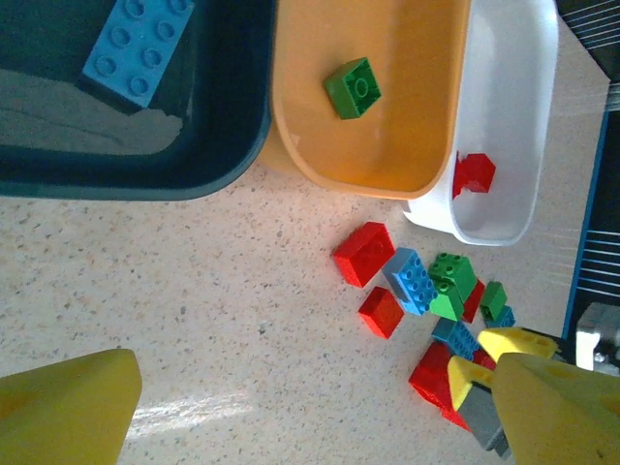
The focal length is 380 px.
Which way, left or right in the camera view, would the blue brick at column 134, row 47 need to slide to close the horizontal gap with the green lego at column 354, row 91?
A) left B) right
B
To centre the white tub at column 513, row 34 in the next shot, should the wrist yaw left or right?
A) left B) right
B
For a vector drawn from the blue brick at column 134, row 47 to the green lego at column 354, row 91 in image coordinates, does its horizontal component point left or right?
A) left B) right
B
